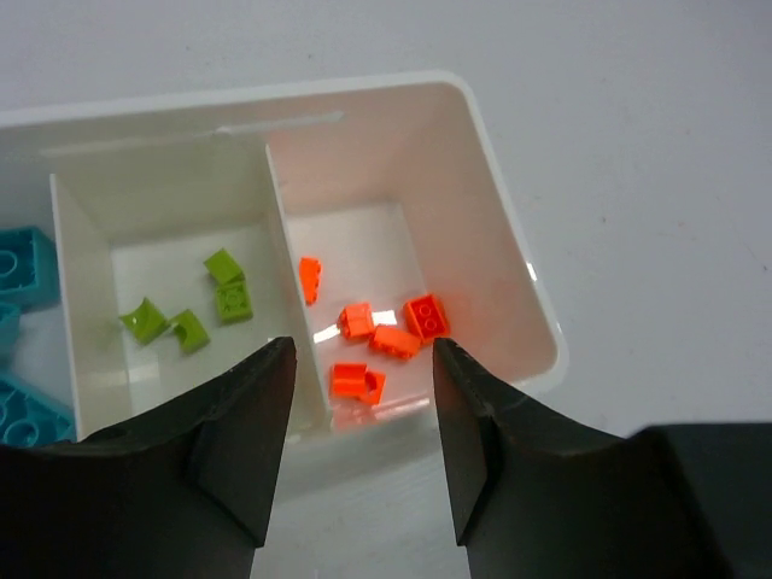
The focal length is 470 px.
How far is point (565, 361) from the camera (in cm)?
17.6
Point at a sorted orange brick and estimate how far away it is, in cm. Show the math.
Position in the image: (425, 316)
Opposite edges: (407, 325), (445, 312)
Size in pixels = sqrt((445 - 407)^2 + (325 - 312)^2) = 40 px
Actual size: about 2.1 cm
Depth = focal length * actual size / size in pixels = 470 * 2.1 / 40 = 24.7 cm
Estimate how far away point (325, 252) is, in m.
0.267
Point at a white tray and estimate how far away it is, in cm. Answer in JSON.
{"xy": [513, 259], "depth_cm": 19.1}
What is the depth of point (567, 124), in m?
0.331
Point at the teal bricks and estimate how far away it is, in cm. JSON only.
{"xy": [22, 268], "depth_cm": 21.8}
